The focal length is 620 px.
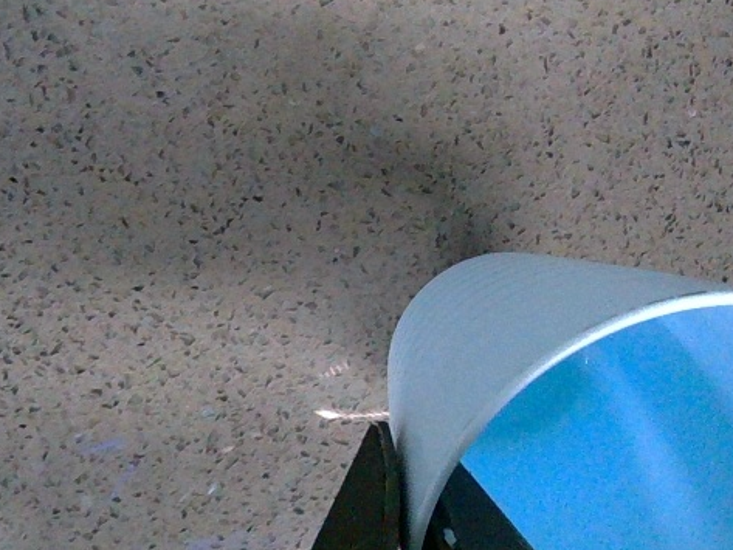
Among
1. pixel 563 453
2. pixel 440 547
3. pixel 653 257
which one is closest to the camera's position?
pixel 440 547

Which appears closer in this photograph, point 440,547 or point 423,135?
point 440,547

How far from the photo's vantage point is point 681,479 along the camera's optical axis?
13.1cm

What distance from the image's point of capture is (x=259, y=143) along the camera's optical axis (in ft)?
0.568

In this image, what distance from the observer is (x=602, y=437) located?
15.3 cm

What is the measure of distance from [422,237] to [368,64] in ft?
0.170

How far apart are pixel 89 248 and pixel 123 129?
33mm

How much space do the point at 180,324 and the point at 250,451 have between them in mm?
41

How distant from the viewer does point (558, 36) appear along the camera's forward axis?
0.194m

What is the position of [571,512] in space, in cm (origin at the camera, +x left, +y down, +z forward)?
(-4.6, 5.4, 13.8)

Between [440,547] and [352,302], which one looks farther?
[352,302]

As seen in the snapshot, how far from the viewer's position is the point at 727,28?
0.208m

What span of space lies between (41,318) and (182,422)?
0.153ft

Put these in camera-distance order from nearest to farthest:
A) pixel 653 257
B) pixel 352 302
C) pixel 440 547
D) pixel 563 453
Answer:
pixel 440 547 → pixel 563 453 → pixel 352 302 → pixel 653 257

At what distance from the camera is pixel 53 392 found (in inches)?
6.30

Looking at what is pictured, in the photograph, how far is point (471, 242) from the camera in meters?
0.187

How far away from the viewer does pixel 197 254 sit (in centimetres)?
16.9

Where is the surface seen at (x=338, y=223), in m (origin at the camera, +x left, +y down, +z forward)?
(0.008, -0.014, 0.178)

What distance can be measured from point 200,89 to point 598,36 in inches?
4.79

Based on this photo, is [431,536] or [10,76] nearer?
[431,536]

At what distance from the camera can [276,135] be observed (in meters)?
0.174

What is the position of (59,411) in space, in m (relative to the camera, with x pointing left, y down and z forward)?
(0.083, 0.037, 0.160)

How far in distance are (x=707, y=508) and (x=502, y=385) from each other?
0.262ft
